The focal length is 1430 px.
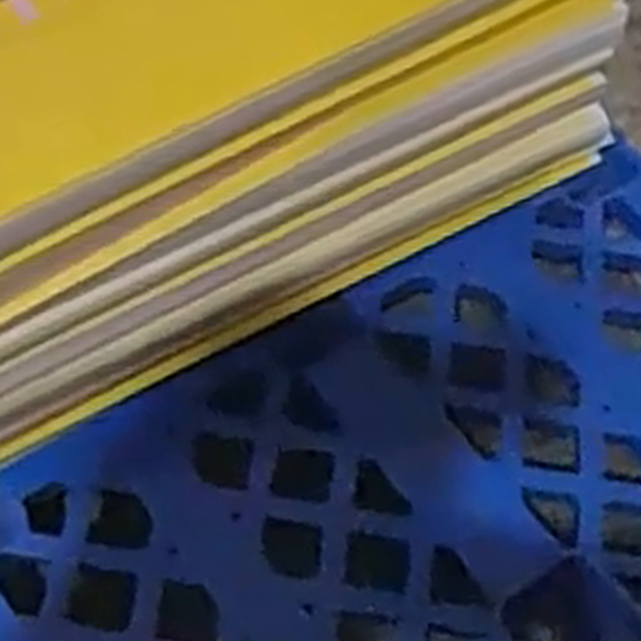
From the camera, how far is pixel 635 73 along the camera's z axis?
1875 mm

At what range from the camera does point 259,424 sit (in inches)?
54.00

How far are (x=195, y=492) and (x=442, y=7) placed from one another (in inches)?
19.37

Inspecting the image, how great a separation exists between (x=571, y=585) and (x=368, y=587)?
187 millimetres

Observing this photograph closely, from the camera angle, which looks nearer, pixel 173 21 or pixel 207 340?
pixel 173 21

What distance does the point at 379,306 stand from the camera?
147.8 cm

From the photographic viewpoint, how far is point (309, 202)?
4.237ft

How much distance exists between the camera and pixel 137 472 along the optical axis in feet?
4.323

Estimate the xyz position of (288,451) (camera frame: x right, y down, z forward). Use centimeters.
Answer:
(-3.0, 12.3, 136.2)

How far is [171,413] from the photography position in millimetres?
1364

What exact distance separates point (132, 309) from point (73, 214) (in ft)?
0.566

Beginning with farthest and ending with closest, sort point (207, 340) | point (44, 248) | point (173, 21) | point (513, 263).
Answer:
1. point (513, 263)
2. point (207, 340)
3. point (173, 21)
4. point (44, 248)

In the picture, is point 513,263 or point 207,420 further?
point 513,263

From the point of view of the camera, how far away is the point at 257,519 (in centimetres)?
132.3

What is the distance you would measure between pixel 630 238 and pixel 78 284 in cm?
71.8

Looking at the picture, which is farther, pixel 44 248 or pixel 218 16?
pixel 218 16

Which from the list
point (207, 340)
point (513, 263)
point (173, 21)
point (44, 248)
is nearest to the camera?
point (44, 248)

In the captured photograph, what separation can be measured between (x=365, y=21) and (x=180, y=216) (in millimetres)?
253

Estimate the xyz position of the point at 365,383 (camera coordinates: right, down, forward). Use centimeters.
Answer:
(4.4, 6.2, 142.1)

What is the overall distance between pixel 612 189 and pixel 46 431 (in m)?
0.696

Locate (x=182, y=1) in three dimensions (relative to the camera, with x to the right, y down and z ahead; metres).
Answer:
(-0.119, -0.276, 1.212)

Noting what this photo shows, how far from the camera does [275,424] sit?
1370mm

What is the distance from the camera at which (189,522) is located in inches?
51.68
